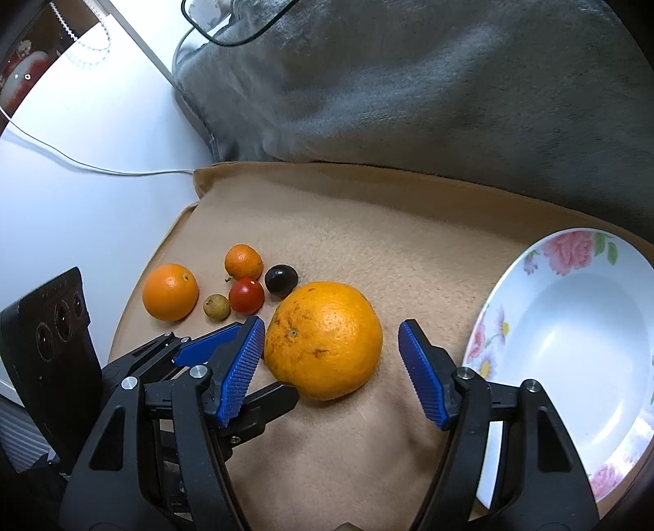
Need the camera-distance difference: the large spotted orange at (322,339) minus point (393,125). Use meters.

Roughly -0.025 metres

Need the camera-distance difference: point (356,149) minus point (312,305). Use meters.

Roughly 0.056 metres

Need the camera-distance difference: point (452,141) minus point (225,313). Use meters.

Roughly -0.091 metres

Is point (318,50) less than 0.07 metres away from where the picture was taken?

No

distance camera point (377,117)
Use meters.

Roughly 0.146 metres

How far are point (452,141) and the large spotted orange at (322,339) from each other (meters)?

Roughly 0.138 metres

